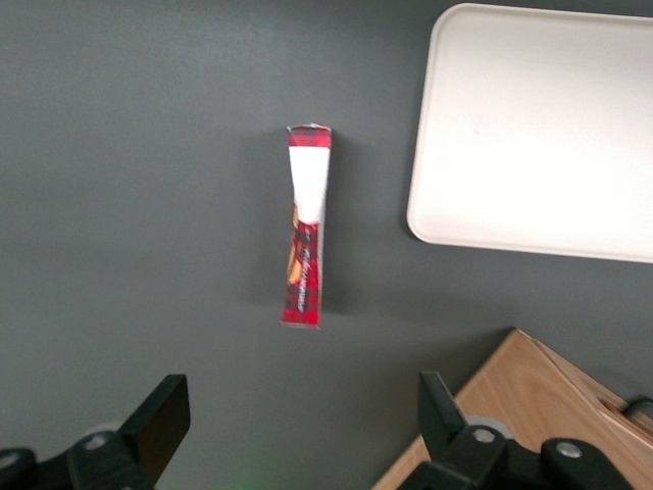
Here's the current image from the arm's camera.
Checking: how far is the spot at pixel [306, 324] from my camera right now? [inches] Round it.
17
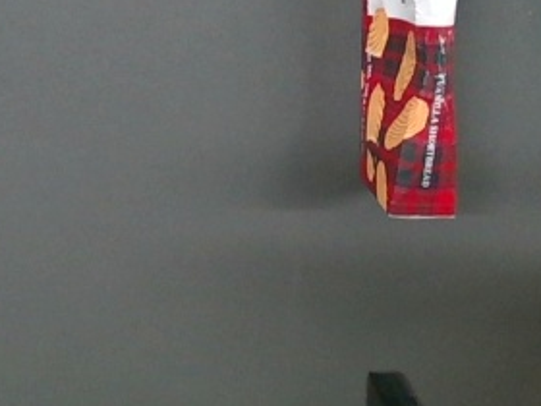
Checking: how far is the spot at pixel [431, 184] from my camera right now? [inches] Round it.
18
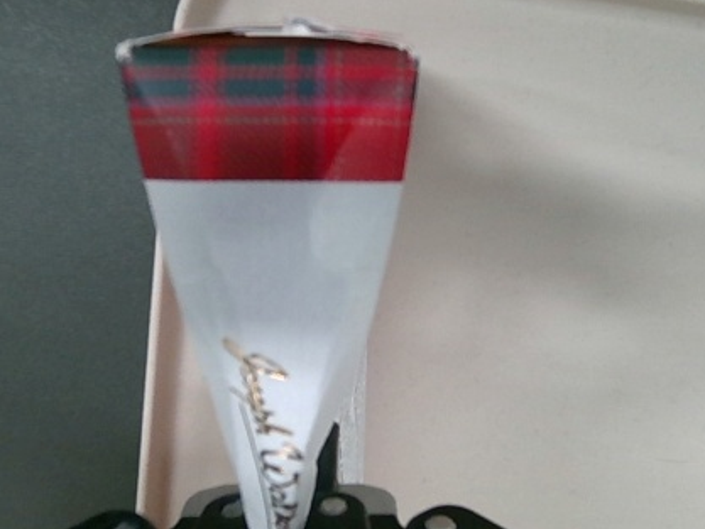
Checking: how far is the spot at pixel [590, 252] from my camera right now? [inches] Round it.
9
